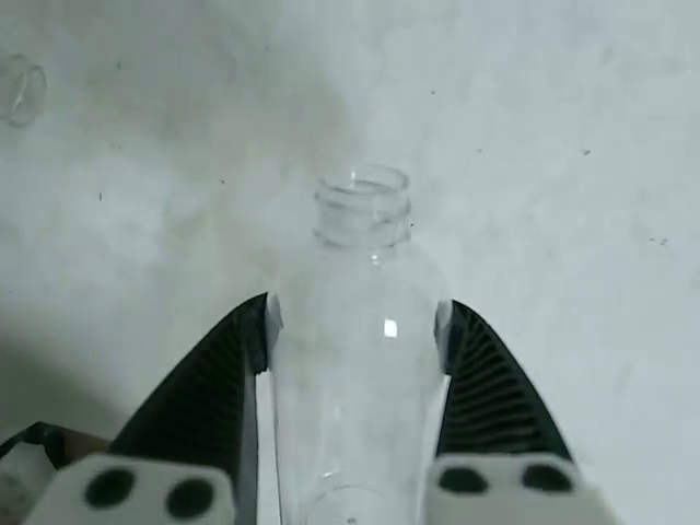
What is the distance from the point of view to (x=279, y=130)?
0.162 meters

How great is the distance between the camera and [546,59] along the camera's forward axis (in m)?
0.159

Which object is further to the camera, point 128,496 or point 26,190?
point 26,190

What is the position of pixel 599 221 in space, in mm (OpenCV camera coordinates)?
(87, -15, 179)

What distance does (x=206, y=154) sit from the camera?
0.164m

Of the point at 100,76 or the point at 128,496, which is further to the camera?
the point at 100,76

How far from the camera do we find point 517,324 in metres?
0.192

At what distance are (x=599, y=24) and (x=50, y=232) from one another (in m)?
0.194

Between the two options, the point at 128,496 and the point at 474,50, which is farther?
the point at 474,50

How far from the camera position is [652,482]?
0.224m

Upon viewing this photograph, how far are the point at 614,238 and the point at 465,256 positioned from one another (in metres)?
0.055

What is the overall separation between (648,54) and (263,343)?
0.152 metres

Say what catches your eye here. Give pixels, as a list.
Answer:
- clear bottle [360,296]

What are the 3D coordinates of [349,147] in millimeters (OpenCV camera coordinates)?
(-3, -39, 165)

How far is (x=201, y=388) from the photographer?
0.099 meters

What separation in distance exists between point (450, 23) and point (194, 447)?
0.456 ft

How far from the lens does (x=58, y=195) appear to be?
0.166 metres

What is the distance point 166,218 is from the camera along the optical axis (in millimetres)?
170
